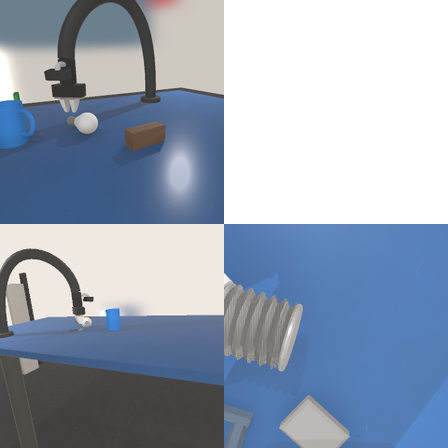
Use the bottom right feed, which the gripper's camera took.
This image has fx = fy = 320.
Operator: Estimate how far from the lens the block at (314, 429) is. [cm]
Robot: 13.7 cm
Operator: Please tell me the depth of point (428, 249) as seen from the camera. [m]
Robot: 0.139 m
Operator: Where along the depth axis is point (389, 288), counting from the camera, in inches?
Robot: 5.5 in
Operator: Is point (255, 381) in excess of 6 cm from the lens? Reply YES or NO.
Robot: YES
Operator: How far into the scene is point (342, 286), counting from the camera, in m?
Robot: 0.139 m
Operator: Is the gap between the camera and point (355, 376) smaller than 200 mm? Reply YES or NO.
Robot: YES
